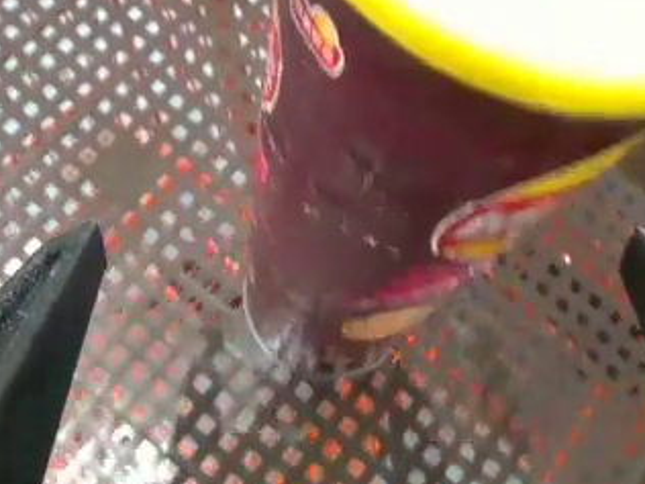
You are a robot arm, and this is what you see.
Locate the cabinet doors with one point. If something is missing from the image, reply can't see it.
can't see it
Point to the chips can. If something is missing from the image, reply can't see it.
(x=413, y=176)
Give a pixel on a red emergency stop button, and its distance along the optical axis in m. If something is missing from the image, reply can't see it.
can't see it
